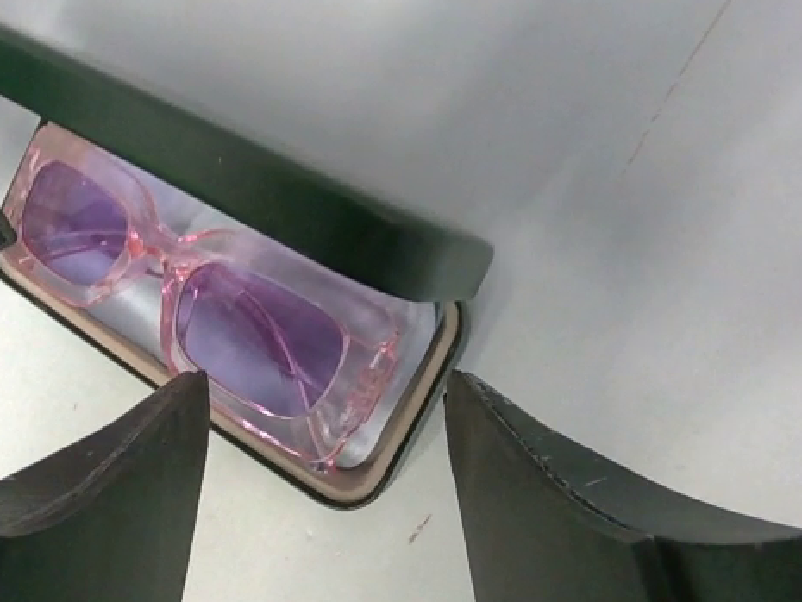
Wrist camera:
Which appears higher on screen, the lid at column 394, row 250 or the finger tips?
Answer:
the lid at column 394, row 250
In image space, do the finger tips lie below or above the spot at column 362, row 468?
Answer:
above
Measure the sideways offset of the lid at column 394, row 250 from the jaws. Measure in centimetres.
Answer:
right by 1.2 cm
